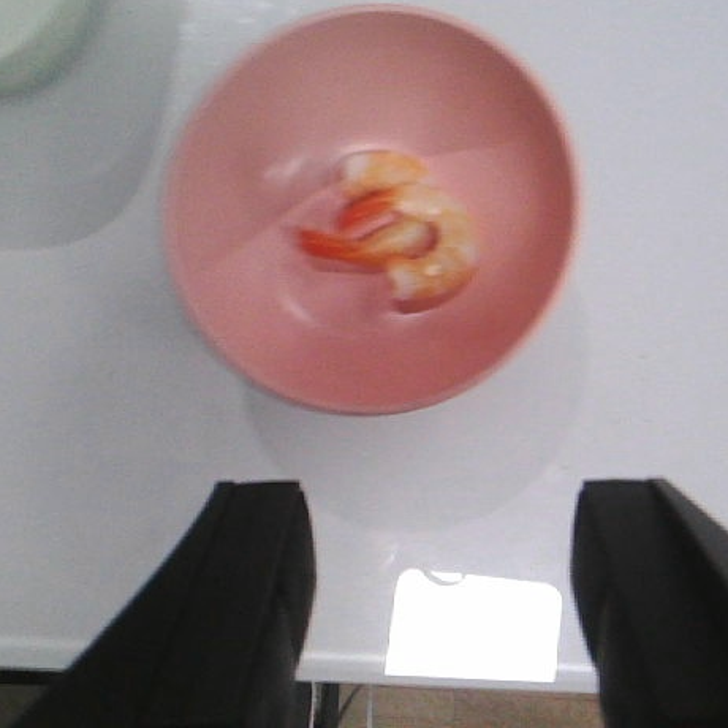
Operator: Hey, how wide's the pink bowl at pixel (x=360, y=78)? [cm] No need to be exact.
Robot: 13 centimetres.
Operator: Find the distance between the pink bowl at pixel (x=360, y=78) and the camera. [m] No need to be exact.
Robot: 0.28 metres.
